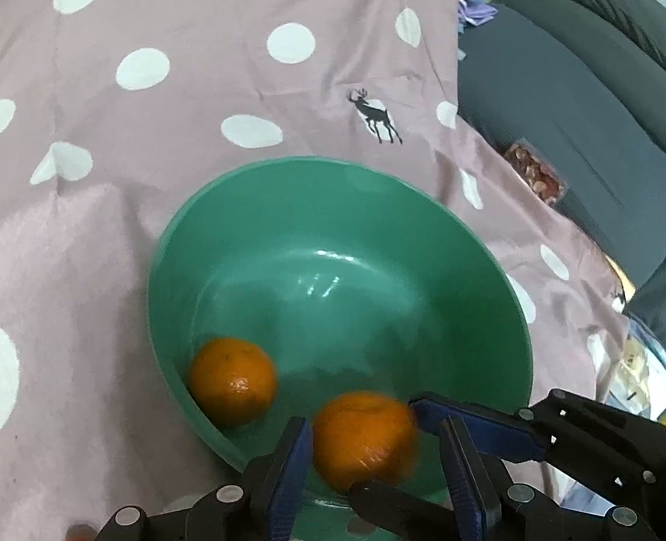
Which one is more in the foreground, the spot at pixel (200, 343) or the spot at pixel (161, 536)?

spot at pixel (161, 536)

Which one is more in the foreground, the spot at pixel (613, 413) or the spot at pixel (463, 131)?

spot at pixel (613, 413)

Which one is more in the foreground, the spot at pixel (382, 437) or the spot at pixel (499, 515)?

spot at pixel (499, 515)

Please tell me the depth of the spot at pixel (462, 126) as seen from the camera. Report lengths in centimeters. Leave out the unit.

57.8

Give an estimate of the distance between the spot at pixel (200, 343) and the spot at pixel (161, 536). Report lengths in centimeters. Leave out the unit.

13.4

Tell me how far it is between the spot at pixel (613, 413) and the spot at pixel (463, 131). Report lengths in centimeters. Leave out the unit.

56.5

